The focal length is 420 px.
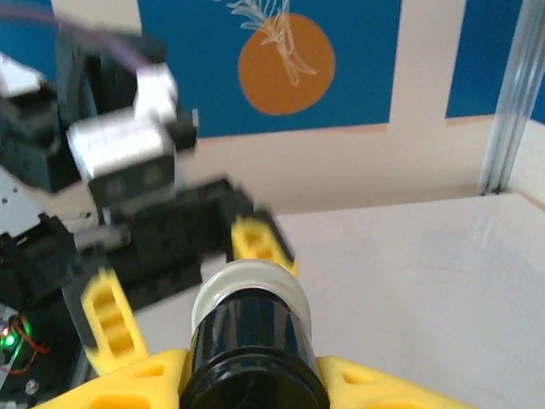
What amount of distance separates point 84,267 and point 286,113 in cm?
58.2

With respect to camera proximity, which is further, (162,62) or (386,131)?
(386,131)

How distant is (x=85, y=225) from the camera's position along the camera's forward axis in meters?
0.73

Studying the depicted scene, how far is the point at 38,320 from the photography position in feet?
1.47

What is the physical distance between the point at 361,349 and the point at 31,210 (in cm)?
39.3

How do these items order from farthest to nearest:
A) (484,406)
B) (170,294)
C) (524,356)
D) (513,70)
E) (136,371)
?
(513,70) > (524,356) > (484,406) > (170,294) > (136,371)

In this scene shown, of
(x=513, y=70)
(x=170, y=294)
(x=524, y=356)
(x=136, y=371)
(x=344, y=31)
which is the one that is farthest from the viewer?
(x=513, y=70)

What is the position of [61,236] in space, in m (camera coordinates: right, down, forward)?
(-0.227, 0.035, 0.438)

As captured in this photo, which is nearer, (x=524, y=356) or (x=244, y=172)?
(x=524, y=356)

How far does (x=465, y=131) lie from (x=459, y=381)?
21.07 inches

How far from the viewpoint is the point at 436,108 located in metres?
0.79

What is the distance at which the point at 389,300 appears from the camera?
547 millimetres

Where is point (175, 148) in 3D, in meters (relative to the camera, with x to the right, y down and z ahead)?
(-0.045, -0.026, 0.192)

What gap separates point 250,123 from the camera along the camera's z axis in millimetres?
741

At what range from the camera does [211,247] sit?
0.847 ft

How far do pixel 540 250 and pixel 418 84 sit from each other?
33.8 centimetres

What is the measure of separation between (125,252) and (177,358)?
16.5cm

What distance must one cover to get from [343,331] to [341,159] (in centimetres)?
38.9

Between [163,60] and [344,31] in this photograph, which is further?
[344,31]

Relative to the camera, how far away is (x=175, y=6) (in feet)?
2.09

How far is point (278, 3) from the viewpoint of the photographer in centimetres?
66.1

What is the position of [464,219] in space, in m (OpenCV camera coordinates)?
(0.327, 0.027, 0.725)

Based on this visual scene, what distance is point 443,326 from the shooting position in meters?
0.51
